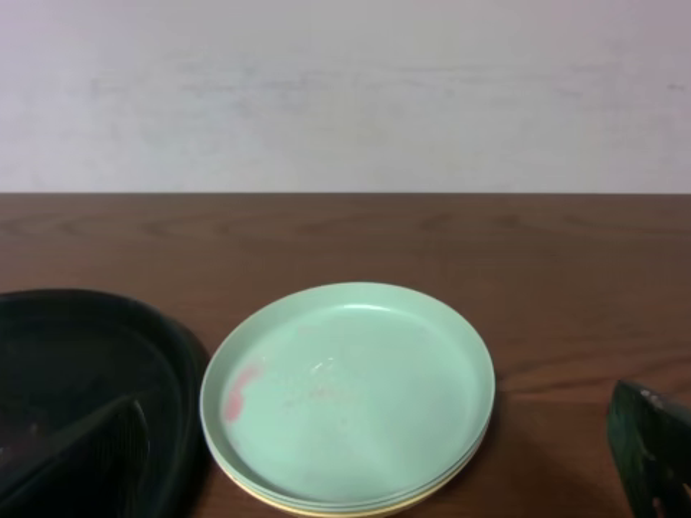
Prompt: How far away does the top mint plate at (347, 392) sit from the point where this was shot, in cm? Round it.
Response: The top mint plate at (347, 392) sits about 32 centimetres away.

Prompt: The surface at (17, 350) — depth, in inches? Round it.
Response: The camera is 15 inches from the surface at (17, 350).

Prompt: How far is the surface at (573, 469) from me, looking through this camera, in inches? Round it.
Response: 10 inches or so.

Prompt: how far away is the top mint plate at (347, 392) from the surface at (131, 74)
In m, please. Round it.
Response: Estimated: 0.49 metres.

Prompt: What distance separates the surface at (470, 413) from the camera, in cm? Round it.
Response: Somewhere near 29 centimetres.

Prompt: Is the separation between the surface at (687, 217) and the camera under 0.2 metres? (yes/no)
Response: no

